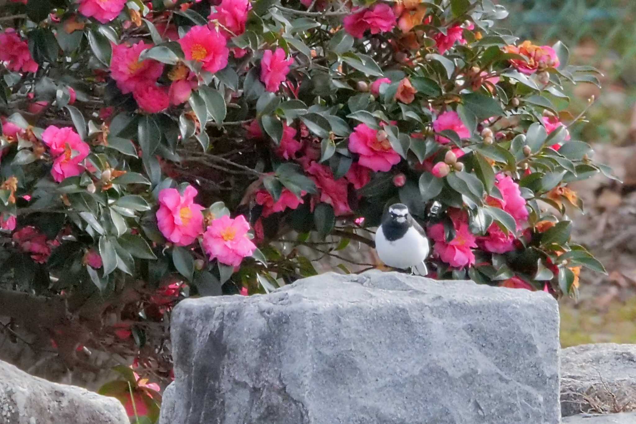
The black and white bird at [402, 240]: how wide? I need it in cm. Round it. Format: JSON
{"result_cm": 7}
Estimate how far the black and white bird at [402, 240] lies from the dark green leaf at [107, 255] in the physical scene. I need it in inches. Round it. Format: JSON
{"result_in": 15}
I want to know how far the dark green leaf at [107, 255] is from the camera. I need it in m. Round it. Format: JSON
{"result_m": 1.49}
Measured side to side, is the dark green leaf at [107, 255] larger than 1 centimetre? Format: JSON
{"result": true}
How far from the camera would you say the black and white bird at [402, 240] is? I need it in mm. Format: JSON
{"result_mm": 1592}
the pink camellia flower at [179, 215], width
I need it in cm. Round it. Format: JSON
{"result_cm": 7}
